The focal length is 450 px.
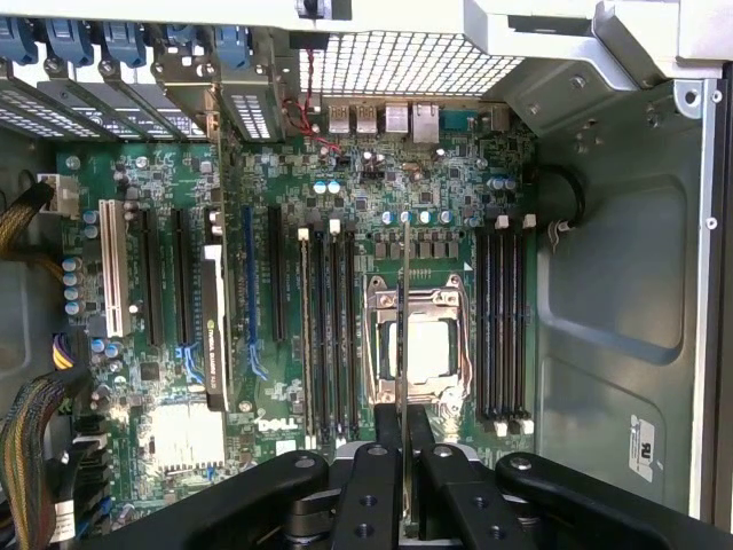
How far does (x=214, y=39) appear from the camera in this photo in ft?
0.583

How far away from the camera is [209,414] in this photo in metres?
0.297

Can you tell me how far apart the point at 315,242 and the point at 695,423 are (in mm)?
224

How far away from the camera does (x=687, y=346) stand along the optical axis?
0.195m

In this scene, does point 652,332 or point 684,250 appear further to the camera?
point 652,332

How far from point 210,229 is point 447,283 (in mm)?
165

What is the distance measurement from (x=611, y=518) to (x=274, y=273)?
252mm

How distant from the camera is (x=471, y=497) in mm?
85

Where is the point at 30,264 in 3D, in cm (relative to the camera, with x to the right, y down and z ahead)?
(-19.7, -0.9, 26.2)

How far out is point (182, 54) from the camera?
18.6 centimetres

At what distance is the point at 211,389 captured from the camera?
0.782ft

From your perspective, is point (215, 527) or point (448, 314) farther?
point (448, 314)

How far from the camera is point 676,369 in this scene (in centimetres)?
20.3

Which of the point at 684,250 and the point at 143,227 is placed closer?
the point at 684,250

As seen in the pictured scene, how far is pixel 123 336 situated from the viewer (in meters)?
0.283

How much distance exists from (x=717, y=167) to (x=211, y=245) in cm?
23.2

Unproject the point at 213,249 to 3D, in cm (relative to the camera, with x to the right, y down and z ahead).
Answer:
(-8.0, -1.6, 23.6)

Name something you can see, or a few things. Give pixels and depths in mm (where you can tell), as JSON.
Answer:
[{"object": "ram", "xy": [406, 309]}, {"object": "CPU socket", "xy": [430, 350], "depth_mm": 318}]
